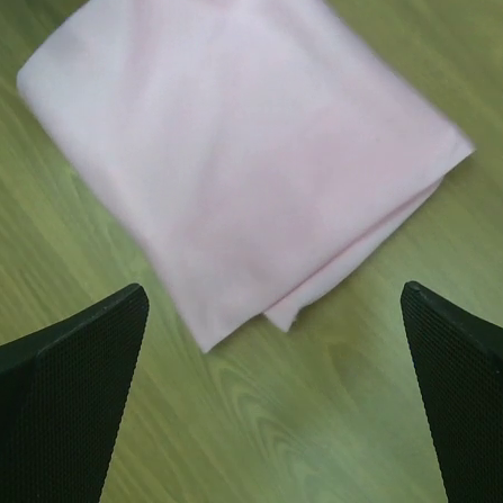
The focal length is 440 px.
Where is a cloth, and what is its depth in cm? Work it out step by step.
Location: (254, 145)
Edges: (123, 222), (344, 26)
Size in the image = √((344 - 123)² + (222 - 26)²) = 295 px
Physical size ≈ 18.8 cm
Depth = focal length × physical size / size in the image = 440 × 18.8 / 295 = 28.0 cm
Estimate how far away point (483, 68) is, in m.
0.29
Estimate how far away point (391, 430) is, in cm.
28.1
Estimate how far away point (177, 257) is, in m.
0.27
